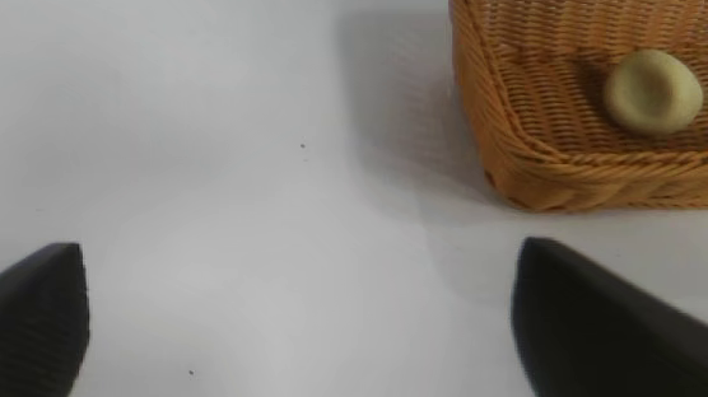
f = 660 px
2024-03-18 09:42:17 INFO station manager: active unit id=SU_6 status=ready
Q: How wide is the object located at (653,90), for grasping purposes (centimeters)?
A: 6.1cm.
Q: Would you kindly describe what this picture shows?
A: A brown wicker basket holding a pale, rounded object sits on a white surface with a few dark specks, and two dark gripper fingers are visible at the bottom edge.
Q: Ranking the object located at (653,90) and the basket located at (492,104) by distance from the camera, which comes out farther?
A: The object located at (653,90).
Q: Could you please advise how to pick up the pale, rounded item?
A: Grip it gently around its sides and lift it straight up.
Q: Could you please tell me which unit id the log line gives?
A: SU_6
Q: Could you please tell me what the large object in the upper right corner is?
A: It is a brown wicker basket.
